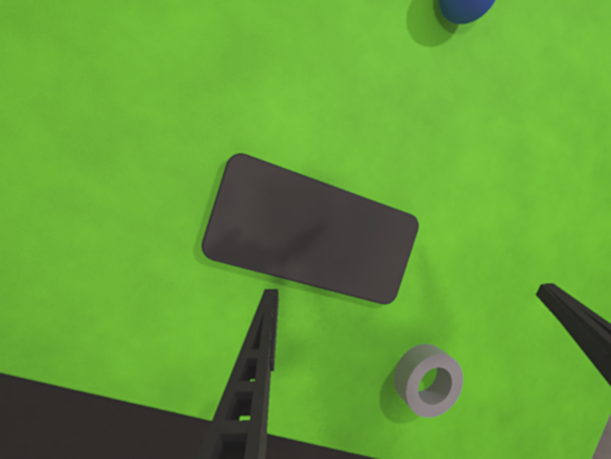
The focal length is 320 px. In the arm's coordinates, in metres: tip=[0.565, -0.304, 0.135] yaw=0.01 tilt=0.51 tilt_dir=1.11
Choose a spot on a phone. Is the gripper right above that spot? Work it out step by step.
Phone: at (307, 231)
Going straight down, the gripper lands at: (315, 243)
Gap right in the picture ≈ -0.006 m
Gap up in the picture ≈ 0.009 m
Picture right, in the arm's axes = (cos(yaw), sin(yaw)) = (cos(0.01), sin(0.01)) = (1.000, 0.010)
Picture up, in the arm's axes = (-sin(yaw), cos(yaw)) = (-0.010, 1.000)
Move = gap right × picture right + gap up × picture up = -0.006 × (1.000, 0.010) + 0.009 × (-0.010, 1.000) = (-0.006, 0.009) m
Goal = tip + move = (0.565, -0.304) + (-0.006, 0.009) = (0.559, -0.295) m
Distance to move = √((-0.006)² + 0.009²) = 0.011 m
Lined up (within 0.02 m)? 0.011 < 0.02, so yes
